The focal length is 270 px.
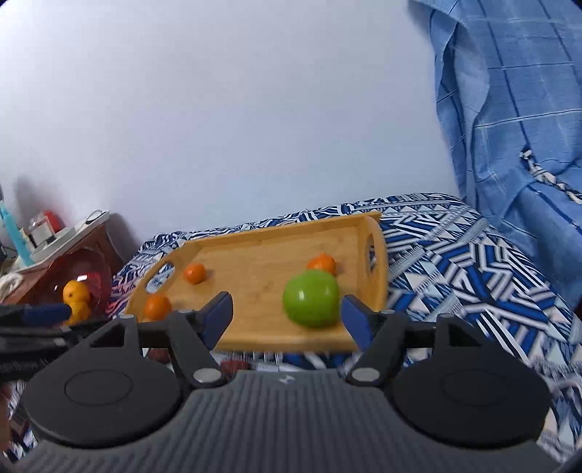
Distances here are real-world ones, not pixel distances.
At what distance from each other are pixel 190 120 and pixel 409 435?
26.37 inches

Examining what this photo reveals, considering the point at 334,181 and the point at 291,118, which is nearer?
the point at 291,118

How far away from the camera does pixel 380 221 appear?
0.455 m

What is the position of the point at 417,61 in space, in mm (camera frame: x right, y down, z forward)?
(285, -371, 458)

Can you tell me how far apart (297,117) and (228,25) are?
27.4 cm

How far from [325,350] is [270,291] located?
0.124m

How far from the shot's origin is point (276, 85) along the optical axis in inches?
20.74

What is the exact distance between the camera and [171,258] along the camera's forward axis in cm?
45.8

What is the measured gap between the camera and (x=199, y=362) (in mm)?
62

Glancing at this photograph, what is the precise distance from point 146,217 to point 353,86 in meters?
0.647

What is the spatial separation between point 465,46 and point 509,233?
0.363 meters

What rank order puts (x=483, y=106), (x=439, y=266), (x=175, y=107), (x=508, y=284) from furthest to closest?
(x=175, y=107) > (x=483, y=106) > (x=439, y=266) > (x=508, y=284)

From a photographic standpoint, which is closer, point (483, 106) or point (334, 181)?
point (483, 106)

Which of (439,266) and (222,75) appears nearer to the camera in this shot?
(439,266)

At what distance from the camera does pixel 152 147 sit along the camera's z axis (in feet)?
2.031

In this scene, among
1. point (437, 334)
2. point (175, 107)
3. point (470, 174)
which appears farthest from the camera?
point (175, 107)

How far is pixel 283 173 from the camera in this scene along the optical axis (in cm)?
61.8

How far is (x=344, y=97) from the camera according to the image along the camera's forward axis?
1.716 feet

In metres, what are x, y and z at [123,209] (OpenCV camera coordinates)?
(-0.493, -0.067, 0.715)

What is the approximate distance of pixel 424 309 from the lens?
25.1 centimetres

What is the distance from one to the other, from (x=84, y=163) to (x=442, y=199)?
97.5cm

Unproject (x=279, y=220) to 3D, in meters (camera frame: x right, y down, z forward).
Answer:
(-0.017, -0.025, 0.595)

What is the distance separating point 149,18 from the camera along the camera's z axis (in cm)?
45.2
